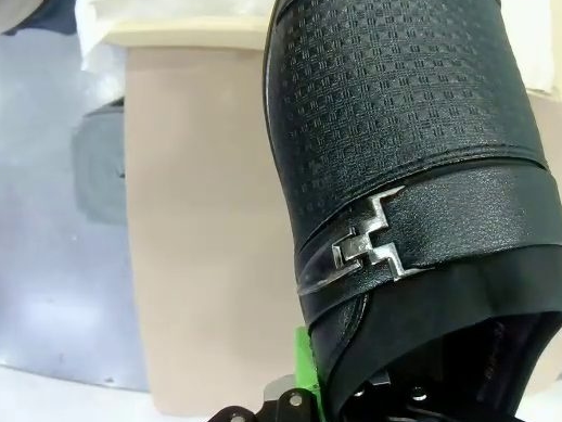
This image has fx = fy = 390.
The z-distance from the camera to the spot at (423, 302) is 0.085 m.
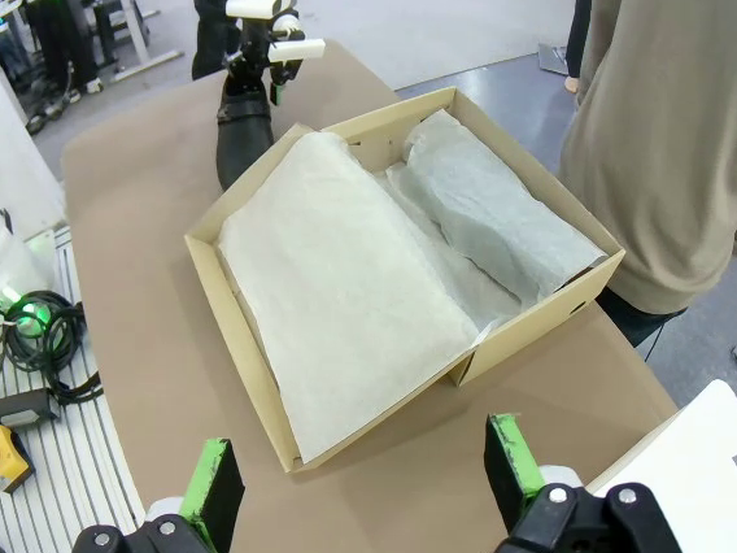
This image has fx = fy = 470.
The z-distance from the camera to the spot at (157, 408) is 0.515 m.
